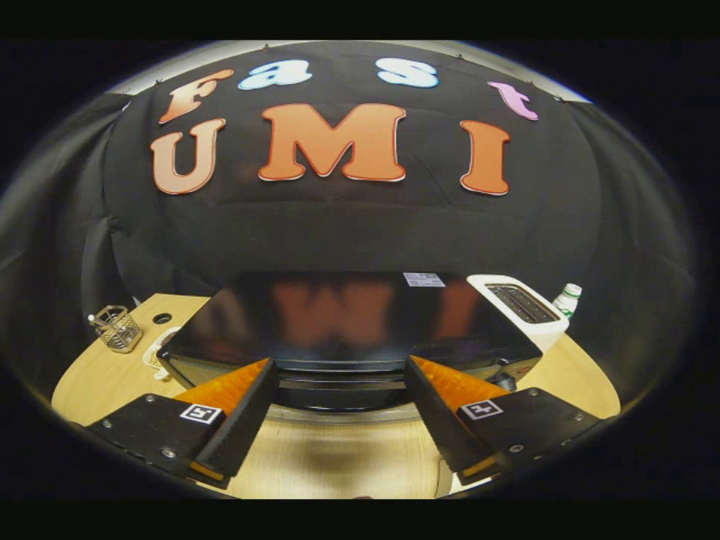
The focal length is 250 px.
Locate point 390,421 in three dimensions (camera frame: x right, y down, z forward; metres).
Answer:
(0.049, 0.250, 0.289)

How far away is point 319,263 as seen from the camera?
2.381 feet

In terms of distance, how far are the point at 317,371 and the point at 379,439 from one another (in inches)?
7.98

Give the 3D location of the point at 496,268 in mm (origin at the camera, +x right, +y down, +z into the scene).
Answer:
(453, -12, 728)

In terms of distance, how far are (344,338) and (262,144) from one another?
650mm

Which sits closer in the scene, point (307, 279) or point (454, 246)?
point (307, 279)

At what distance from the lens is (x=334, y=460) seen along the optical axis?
21.4 centimetres

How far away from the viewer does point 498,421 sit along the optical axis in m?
0.06

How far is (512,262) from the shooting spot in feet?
2.37

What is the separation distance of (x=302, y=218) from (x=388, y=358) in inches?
22.59

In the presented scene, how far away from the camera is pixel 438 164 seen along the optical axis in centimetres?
60.0

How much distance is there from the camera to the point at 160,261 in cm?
71.6

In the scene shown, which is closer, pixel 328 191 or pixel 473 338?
pixel 473 338

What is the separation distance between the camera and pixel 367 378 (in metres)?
0.17

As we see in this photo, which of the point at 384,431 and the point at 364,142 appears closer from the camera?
the point at 384,431

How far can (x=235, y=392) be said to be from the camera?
97 mm

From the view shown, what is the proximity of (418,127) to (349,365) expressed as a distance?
2.216ft
